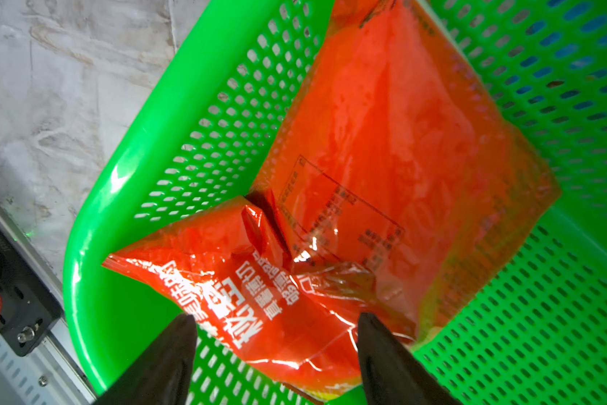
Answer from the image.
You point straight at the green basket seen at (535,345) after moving 17.5 cm to the right and 7.6 cm down.
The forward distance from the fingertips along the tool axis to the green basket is 4.1 cm.
